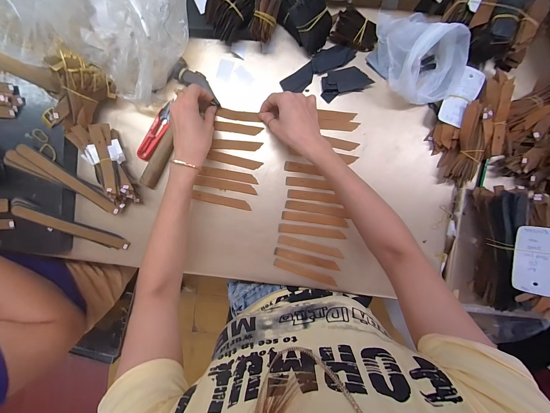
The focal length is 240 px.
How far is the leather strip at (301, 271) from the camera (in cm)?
45.6
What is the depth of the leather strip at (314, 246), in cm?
45.6
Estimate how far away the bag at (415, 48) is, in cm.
39.6
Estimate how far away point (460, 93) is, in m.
0.413
